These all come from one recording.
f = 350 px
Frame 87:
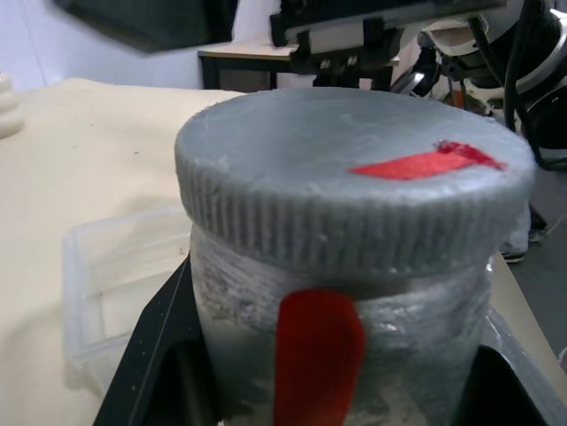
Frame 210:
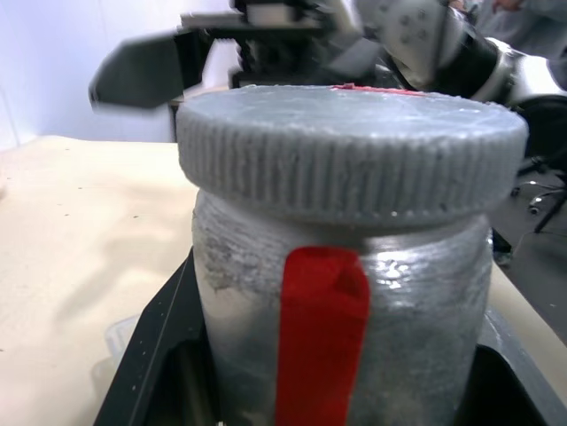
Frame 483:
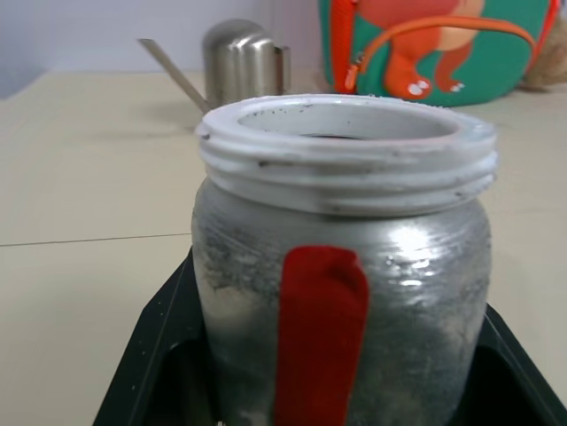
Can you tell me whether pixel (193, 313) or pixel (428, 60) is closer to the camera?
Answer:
Pixel (193, 313).
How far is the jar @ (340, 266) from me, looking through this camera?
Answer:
59 millimeters.
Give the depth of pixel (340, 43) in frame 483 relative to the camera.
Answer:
436 millimeters.
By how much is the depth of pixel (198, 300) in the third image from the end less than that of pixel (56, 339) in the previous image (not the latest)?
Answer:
199 millimeters.
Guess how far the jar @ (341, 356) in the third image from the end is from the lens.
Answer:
62 millimeters.
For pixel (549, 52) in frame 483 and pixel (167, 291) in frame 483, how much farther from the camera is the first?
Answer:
356 millimeters.
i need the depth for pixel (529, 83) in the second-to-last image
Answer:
258 millimeters.
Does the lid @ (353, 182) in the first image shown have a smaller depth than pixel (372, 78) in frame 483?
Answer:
Yep.
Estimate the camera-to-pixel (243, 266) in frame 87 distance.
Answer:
62 millimeters.
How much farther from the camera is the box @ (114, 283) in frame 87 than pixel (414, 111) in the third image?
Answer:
187 millimeters.
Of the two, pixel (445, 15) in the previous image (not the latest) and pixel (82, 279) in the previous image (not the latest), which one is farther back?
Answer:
Pixel (82, 279) in the previous image (not the latest).
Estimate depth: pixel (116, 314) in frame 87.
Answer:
235 millimeters.
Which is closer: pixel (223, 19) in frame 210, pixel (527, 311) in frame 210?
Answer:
Pixel (223, 19) in frame 210.
